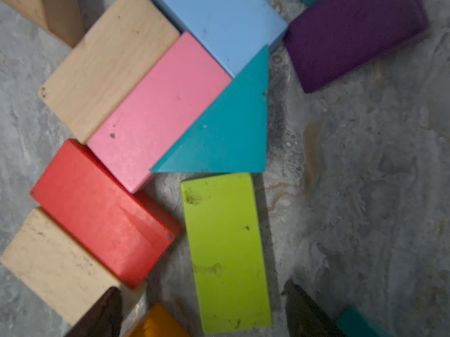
Operator: The green block at (225, 249): nearer than 0.04 meters to the end effector's fingertips? True or false?
Robot: True.
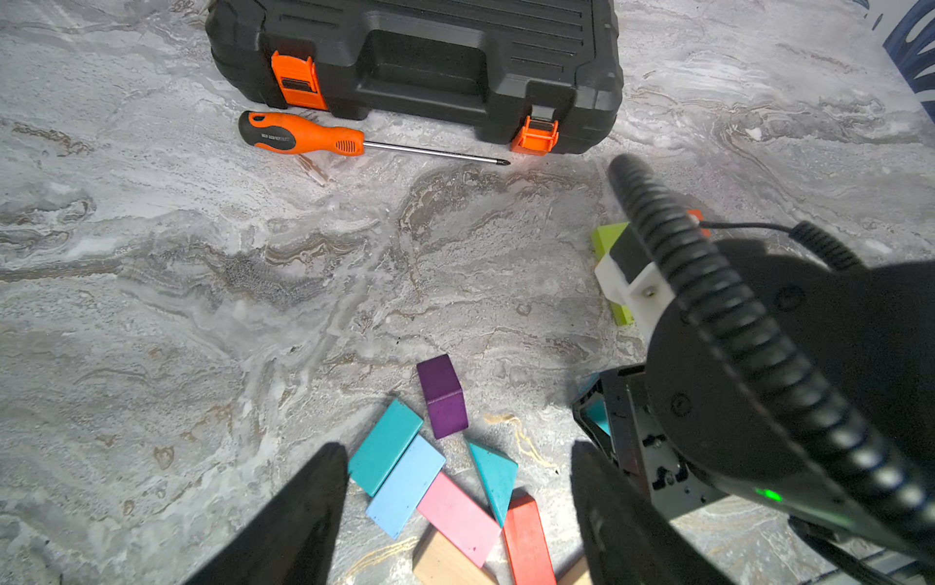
Operator: The orange-handled screwdriver at (303, 135): nearer than 0.18 meters to the end effector's fingertips? True or false?
Robot: False.
